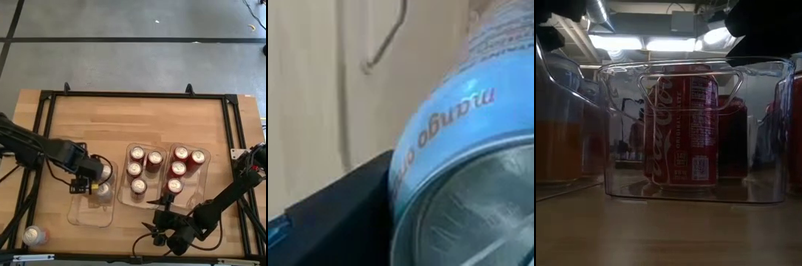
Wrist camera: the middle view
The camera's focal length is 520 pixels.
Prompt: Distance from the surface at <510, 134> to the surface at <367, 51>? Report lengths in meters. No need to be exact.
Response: Straight line: 0.18 m.

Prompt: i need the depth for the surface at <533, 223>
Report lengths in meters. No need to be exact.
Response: The camera is 0.08 m from the surface at <533, 223>.

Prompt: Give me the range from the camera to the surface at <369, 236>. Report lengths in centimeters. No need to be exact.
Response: 9 cm from the camera.

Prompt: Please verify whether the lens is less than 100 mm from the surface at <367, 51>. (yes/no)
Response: no

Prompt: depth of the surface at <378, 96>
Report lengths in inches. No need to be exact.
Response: 10 in, roughly.

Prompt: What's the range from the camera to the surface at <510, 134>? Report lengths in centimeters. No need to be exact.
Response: Close to 7 cm.

